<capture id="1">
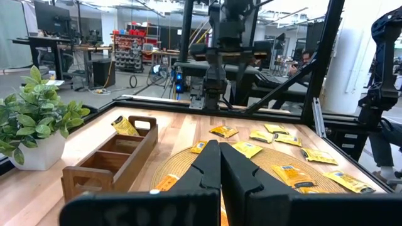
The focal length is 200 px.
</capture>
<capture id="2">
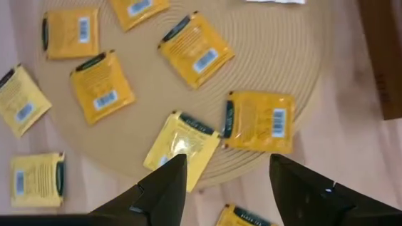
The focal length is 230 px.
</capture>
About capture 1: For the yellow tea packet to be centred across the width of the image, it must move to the left.
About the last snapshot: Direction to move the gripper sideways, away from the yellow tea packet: right.
